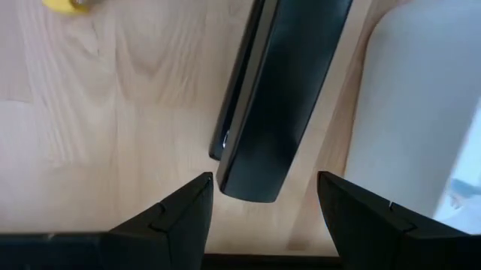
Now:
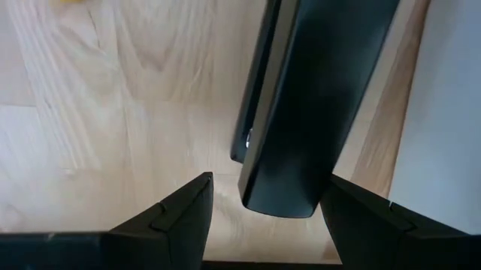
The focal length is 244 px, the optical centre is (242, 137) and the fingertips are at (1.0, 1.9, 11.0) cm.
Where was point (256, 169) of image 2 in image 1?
[233, 159]
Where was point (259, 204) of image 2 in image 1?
[234, 189]
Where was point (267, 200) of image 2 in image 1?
[241, 185]
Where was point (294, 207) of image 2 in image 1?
[262, 192]
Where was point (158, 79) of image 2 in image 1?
[149, 85]
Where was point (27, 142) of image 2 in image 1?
[18, 135]
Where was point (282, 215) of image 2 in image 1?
[251, 198]
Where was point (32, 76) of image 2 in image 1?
[33, 76]
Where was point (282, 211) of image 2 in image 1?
[252, 194]
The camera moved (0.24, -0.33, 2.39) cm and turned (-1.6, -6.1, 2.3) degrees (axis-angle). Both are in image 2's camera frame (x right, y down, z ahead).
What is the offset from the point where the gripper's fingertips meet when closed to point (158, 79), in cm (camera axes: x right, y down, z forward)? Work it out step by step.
Match in image 1: (149, 85)
Lens distortion: small
Corrected for the turn = (149, 85) rotated by (1.6, 6.1, -2.3) degrees = (175, 83)
Shift in x = 175 - 158 = 17 px
Pixels from centre = 175 - 242 = -67 px
Depth = (focal length * move right - pixels from centre * move ahead) / shift = (244 * 0.24 - (-67) * 2.39) / 17 = (58.56 - (-160.13)) / 17 = 218.69 / 17 = 12.9 cm
Right of the camera = (x - centre x) * depth / focal length = (158 - 242) * 12.9 / 244 = -4.4 cm
Down from the camera = (y - centre y) * depth / focal length = (79 - 137) * 12.9 / 244 = -3.1 cm
From the fingertips = (right, down, depth) - fingertips = (-4.4, -3.1, 12.9) - (1.0, 1.9, 11.0) = (-5.4, -5.0, 1.9) cm
Between the fingers? no
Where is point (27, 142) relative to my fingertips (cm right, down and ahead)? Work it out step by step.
Match in image 1: (18, 135)
Lens distortion: small
Corrected for the turn = (18, 135) rotated by (1.6, 6.1, -2.3) degrees = (62, 136)
Shift in x = 62 - 27 = 35 px
Pixels from centre = 62 - 242 = -180 px
Depth = (focal length * move right - pixels from centre * move ahead) / shift = (244 * 0.24 - (-180) * 2.39) / 35 = (58.56 - (-430.2)) / 35 = 488.76 / 35 = 14.0 cm
Right of the camera ~ -12.5 cm
Down from the camera ~ 0.3 cm
From the fingertips = (right, down, depth) - fingertips = (-12.5, 0.3, 14.0) - (1.0, 1.9, 11.0) = (-13.5, -1.6, 3.0) cm
Between the fingers? no
